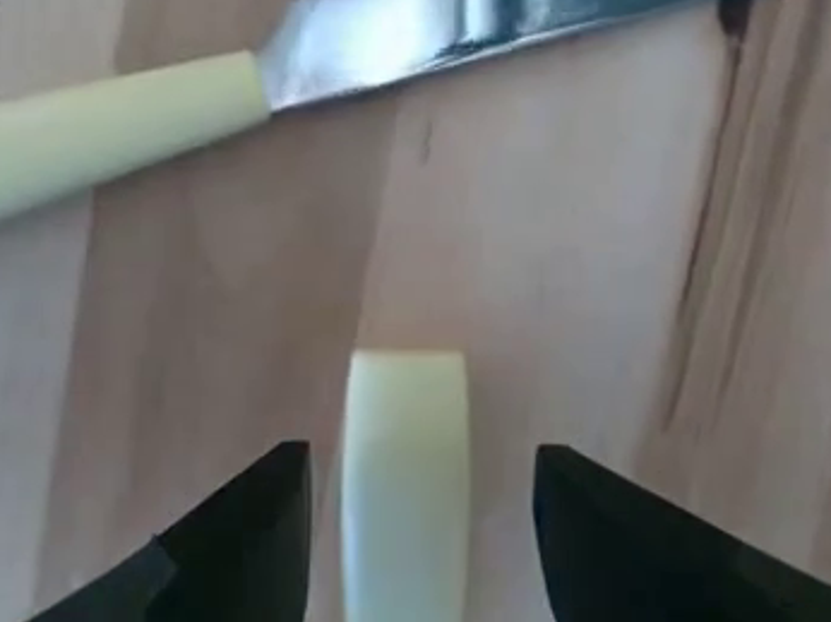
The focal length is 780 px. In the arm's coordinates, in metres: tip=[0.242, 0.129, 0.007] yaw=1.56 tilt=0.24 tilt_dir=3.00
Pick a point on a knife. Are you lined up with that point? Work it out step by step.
Knife: pixel (407, 543)
Spot straight below the gripper: (417, 447)
Gap right in the picture ≈ -0.002 m
Gap up in the picture ≈ -0.016 m
Picture right, in the arm's axes = (cos(yaw), sin(yaw)) = (cos(1.56), sin(1.56)) = (0.011, 1.000)
Picture up, in the arm's axes = (-sin(yaw), cos(yaw)) = (-1.000, 0.011)
Move = gap right × picture right + gap up × picture up = -0.002 × (0.011, 1.000) + (-0.016) × (-1.000, 0.011) = (0.016, -0.002) m
Target = tip + move = (0.242, 0.129) + (0.016, -0.002) = (0.258, 0.127) m
Distance to move = √(0.016² + (-0.002)²) = 0.016 m
Lined up (within 0.02 m)? 0.016 < 0.02, so yes
